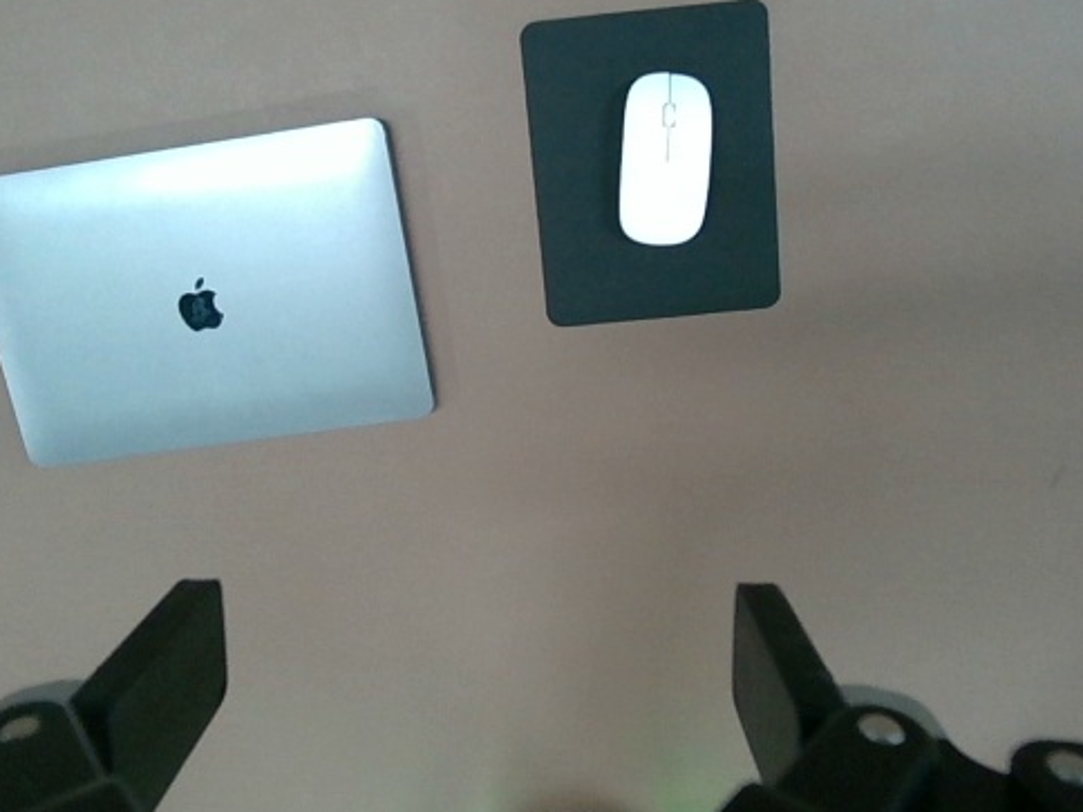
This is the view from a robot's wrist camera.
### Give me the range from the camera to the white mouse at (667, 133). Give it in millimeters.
563 millimeters.

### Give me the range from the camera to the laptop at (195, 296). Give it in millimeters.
609 millimeters.

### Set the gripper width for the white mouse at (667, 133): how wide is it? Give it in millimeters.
57 millimeters.

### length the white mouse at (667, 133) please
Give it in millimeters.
112 millimeters.

